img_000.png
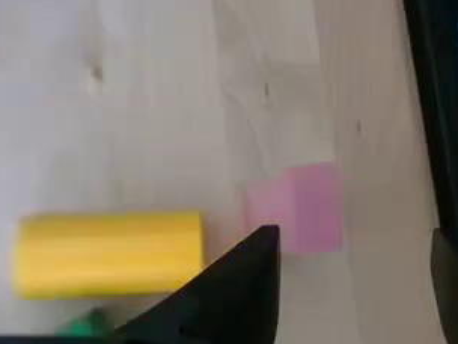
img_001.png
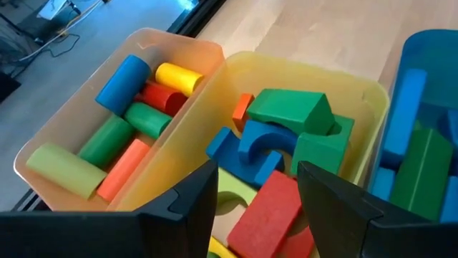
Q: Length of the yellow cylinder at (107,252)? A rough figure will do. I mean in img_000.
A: 6 centimetres
